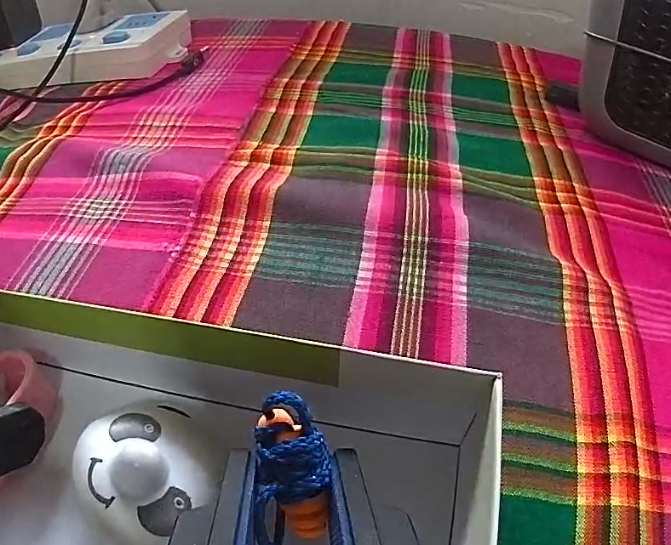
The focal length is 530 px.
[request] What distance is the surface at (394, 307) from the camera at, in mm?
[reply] 175 millimeters.
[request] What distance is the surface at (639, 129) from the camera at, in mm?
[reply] 244 millimeters.
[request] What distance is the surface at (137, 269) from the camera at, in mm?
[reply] 185 millimeters.
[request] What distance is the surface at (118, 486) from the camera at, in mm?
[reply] 103 millimeters.
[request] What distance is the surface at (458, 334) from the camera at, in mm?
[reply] 167 millimeters.
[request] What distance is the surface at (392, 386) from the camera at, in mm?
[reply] 122 millimeters.
